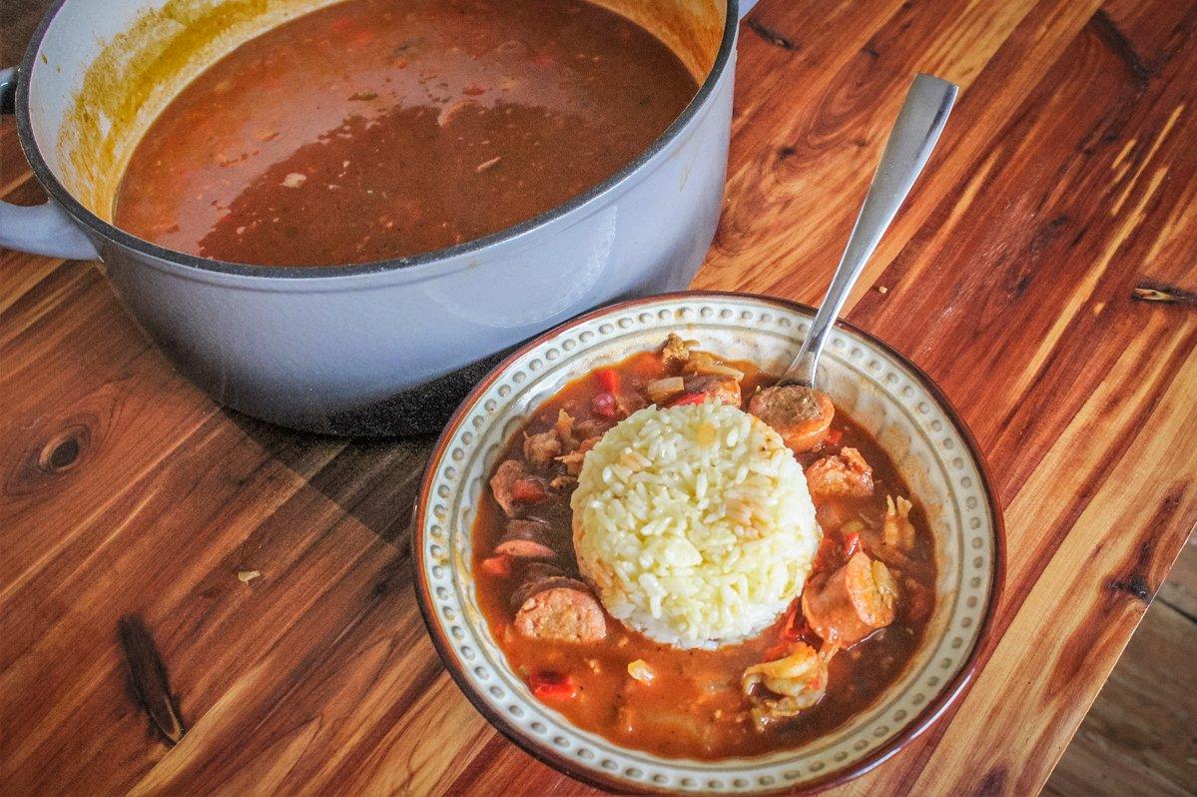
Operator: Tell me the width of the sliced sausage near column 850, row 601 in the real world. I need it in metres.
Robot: Best guess: 0.026 m.
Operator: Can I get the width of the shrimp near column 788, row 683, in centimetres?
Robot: Around 2.0 cm, I'd say.
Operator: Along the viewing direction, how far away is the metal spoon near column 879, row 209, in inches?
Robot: It's 25.3 in away.
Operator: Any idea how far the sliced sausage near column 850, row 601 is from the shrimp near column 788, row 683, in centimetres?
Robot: Straight line: 3.8 cm.
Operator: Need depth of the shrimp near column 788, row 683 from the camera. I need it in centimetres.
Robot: I'd estimate 56.1 cm.
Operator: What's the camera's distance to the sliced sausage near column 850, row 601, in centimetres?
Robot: I'd say 57.2 cm.
